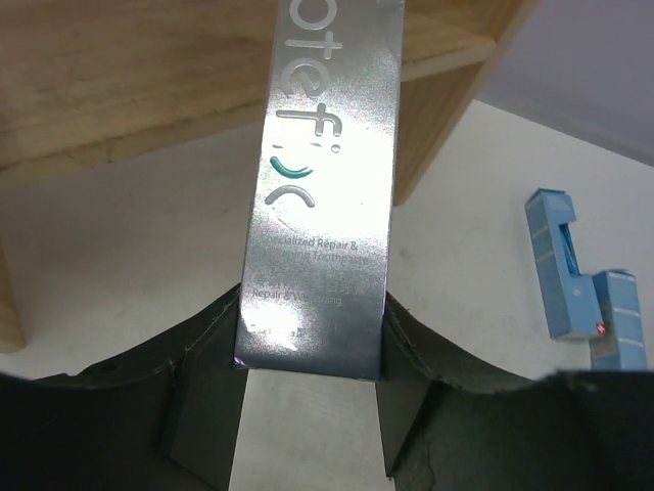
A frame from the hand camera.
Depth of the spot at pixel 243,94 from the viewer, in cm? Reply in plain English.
The photo places the spot at pixel 243,94 at a depth of 20.3 centimeters.

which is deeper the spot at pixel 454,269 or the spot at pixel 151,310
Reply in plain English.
Looking at the spot at pixel 454,269 and the spot at pixel 151,310, the one further back is the spot at pixel 454,269.

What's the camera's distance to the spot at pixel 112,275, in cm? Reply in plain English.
The camera is separated from the spot at pixel 112,275 by 37.1 centimeters.

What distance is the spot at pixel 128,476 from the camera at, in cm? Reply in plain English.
Measured from the camera, the spot at pixel 128,476 is 6.2 centimeters away.

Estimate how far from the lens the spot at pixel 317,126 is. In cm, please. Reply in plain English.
The depth at the spot at pixel 317,126 is 12.9 centimeters.

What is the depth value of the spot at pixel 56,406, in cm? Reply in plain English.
The z-distance from the camera to the spot at pixel 56,406 is 4.5 centimeters.

